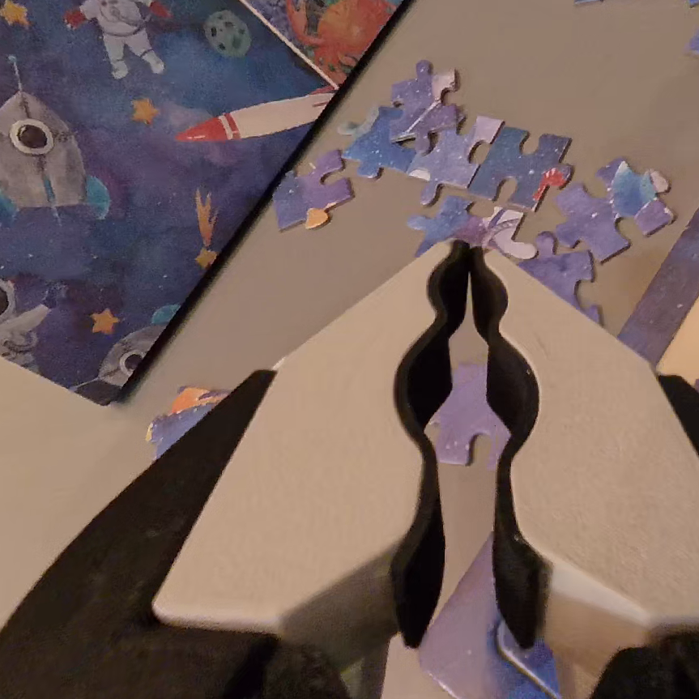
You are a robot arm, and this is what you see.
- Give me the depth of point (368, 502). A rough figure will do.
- 3 inches
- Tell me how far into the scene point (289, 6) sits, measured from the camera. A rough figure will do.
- 10 inches
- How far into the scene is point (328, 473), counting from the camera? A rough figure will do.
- 3 inches
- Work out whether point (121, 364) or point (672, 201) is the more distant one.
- point (121, 364)
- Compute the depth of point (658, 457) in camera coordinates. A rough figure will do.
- 3 inches
